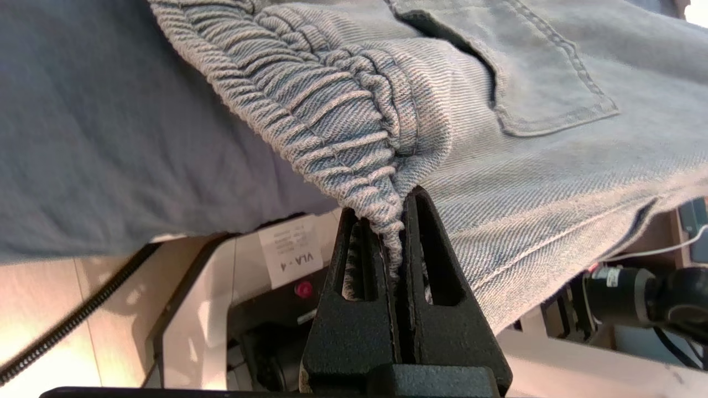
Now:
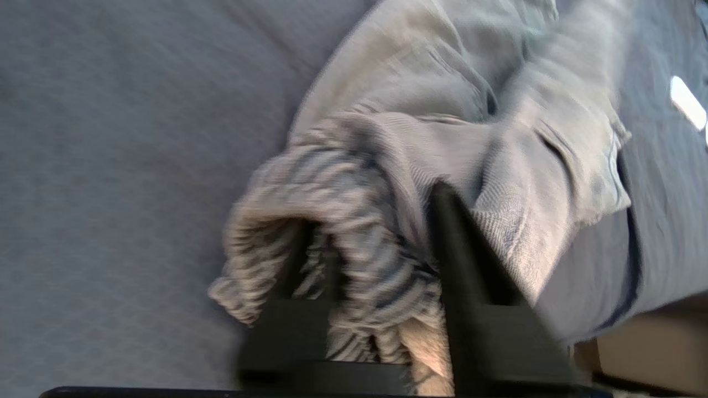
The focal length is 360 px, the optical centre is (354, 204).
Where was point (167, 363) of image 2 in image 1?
out of view
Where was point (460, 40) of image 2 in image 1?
out of view
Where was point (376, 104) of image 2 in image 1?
out of view
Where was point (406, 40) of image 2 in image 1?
out of view
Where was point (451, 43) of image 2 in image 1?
out of view
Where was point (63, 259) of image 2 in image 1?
out of view
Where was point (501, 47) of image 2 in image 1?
out of view
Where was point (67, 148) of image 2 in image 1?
out of view
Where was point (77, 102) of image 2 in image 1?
out of view
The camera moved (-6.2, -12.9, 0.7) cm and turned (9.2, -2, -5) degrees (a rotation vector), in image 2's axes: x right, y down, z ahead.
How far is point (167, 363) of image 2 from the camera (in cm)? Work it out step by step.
Same point in image 1: out of view, so can't triangulate
Estimated depth ≈ 16.0 cm
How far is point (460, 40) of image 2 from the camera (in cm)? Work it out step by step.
Same point in image 1: out of view, so can't triangulate
Estimated depth ≈ 29.4 cm
